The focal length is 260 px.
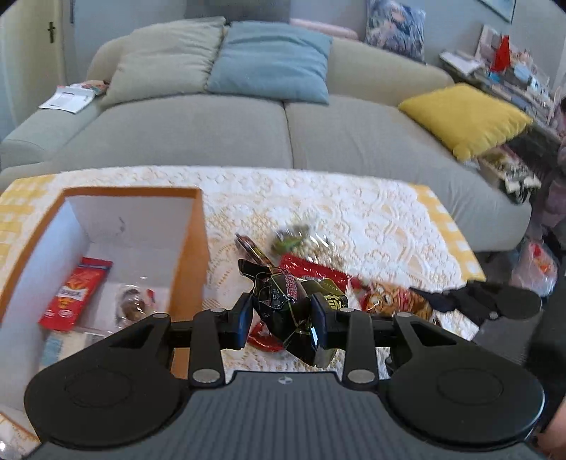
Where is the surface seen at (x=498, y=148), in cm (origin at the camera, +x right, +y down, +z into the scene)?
(87.6, -36.3, 77.4)

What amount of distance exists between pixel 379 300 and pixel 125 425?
0.238 m

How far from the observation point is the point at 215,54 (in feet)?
2.725

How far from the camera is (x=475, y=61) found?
2.865 ft

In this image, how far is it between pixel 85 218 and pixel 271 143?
0.479 m

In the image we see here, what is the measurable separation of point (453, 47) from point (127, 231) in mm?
1793

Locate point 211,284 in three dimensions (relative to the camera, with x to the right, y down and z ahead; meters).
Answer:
(-0.097, 0.063, 0.341)

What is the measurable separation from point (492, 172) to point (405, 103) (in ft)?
1.535

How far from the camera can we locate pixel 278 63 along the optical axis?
0.797m

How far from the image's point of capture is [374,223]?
468mm

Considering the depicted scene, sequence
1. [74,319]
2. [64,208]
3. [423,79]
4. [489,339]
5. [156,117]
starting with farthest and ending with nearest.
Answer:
[423,79] → [156,117] → [64,208] → [74,319] → [489,339]

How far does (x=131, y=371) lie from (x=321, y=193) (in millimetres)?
481

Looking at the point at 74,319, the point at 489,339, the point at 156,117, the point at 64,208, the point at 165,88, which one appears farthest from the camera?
the point at 165,88

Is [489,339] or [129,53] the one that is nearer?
[489,339]

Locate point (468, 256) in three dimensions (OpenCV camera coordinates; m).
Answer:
(0.374, 0.039, 0.444)

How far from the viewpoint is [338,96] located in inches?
38.28

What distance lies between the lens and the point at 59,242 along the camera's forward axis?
0.265m

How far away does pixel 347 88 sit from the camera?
1027mm

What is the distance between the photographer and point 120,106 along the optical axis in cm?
73.8

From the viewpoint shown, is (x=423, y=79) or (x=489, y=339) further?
(x=423, y=79)

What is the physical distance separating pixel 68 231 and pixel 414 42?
4.979 ft

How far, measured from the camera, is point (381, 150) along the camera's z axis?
67.9 centimetres

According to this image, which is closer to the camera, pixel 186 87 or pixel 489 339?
pixel 489 339
